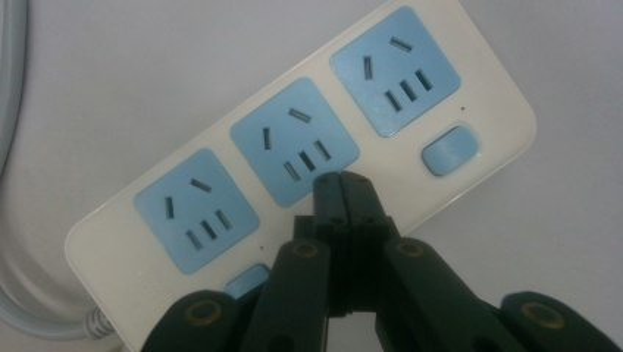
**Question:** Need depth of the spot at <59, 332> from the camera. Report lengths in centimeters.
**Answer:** 12.7 centimeters

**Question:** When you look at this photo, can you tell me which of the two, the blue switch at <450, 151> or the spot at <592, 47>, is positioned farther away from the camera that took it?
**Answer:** The spot at <592, 47>

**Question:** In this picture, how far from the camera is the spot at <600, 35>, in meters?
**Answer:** 0.135 meters

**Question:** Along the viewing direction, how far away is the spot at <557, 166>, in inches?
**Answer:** 5.4 inches

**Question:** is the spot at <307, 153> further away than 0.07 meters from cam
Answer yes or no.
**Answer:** Yes

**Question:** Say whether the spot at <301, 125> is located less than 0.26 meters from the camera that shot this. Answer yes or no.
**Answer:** Yes

